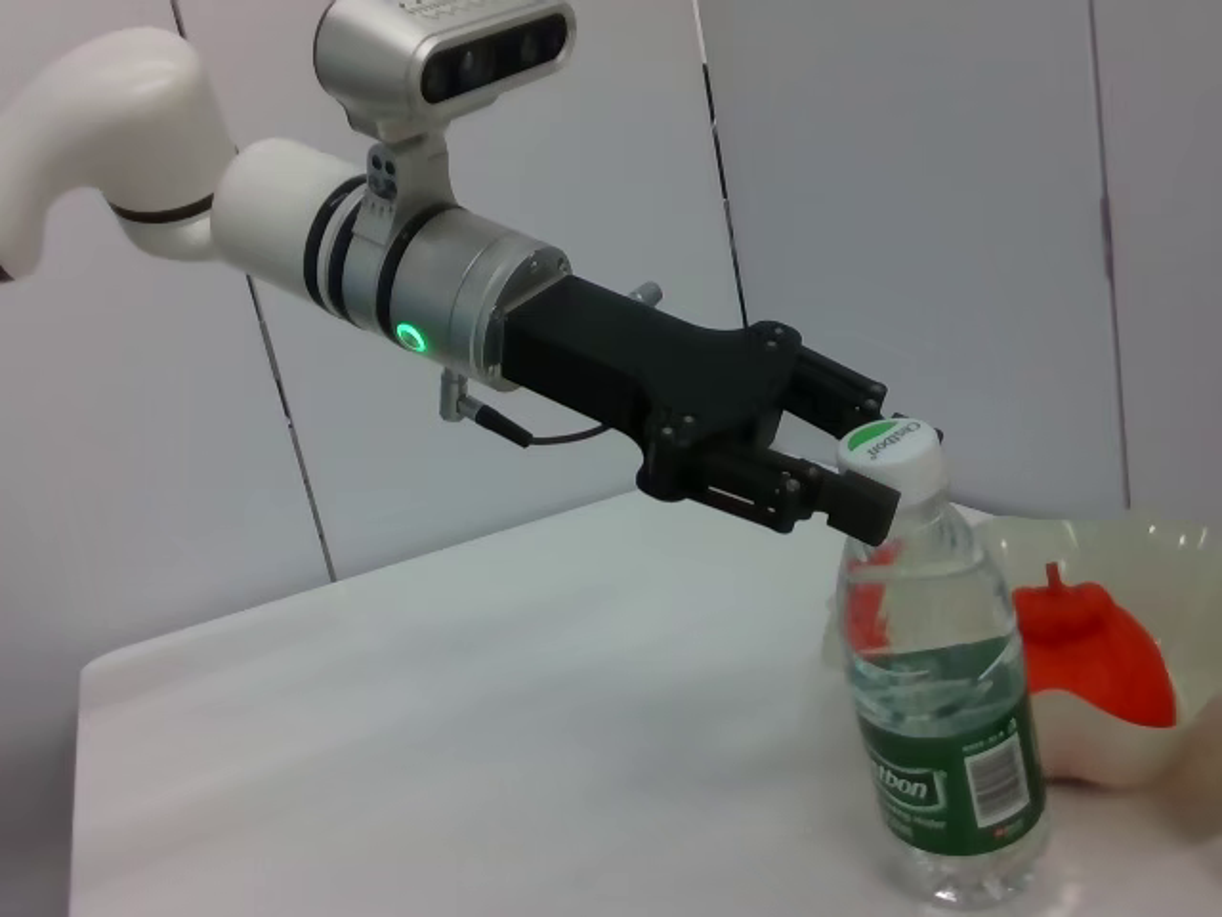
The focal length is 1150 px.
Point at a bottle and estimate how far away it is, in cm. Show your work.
Location: (930, 640)
Opposite edges: (848, 678), (1019, 649)
Size in the image = √((1019 − 848)² + (678 − 649)²) = 173 px
Real size ≈ 5.8 cm
Distance from the camera = focal length × real size ÷ size in the image = 1150 × 5.8 ÷ 173 = 38.6 cm
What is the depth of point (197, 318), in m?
0.859
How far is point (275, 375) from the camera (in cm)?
88.9
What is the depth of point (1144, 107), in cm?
61.3
